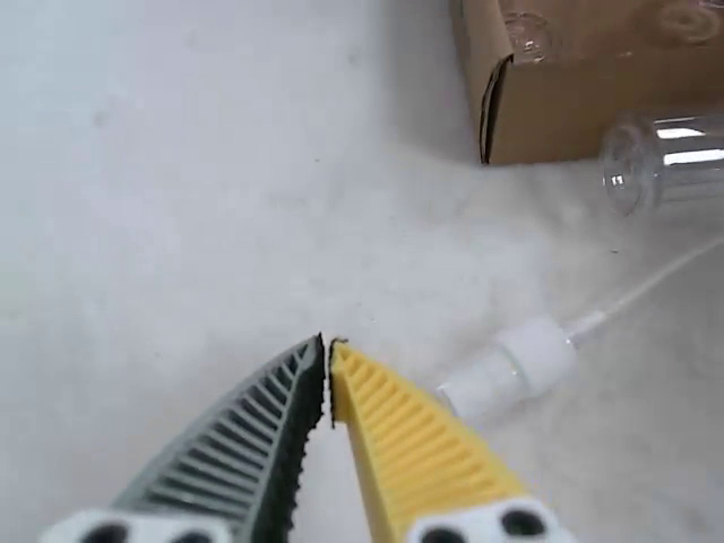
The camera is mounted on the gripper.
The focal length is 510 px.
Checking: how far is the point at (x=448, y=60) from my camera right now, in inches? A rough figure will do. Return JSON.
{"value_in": 10}
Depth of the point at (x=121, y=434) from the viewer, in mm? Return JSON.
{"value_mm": 183}
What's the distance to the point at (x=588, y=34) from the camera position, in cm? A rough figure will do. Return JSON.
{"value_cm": 25}
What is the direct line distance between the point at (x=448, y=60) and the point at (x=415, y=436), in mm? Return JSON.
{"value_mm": 210}
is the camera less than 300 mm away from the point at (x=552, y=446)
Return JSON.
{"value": true}
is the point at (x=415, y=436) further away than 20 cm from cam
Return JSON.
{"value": false}
